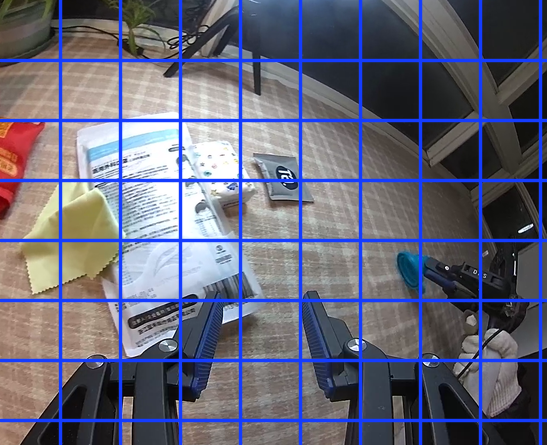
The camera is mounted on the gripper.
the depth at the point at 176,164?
22.4 centimeters
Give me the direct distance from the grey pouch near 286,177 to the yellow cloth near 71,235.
25.8 centimeters
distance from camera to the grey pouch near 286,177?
32.9 centimeters
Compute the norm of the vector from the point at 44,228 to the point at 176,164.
13.7 centimeters
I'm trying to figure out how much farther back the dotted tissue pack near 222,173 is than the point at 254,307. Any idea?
4.0 centimeters
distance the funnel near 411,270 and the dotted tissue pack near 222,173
31.7 centimeters
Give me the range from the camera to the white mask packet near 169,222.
19.7 centimeters
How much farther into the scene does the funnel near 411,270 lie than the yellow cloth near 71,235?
20.3 centimeters
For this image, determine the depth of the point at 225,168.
25.2 centimeters
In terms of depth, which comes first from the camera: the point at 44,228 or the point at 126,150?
The point at 44,228
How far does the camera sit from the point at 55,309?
13.2 centimeters
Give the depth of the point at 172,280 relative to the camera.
17.9 centimeters
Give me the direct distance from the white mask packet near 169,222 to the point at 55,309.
12.3 centimeters
